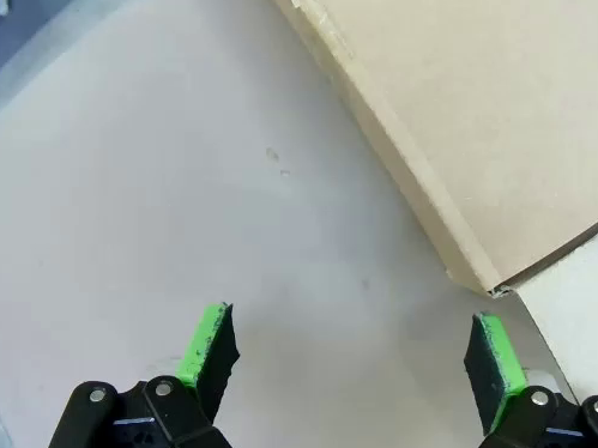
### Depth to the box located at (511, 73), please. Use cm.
12

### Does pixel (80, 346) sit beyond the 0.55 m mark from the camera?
no

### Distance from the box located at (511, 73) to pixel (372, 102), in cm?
5

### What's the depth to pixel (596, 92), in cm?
12

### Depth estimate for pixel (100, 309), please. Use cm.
27

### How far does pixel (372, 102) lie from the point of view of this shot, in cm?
14

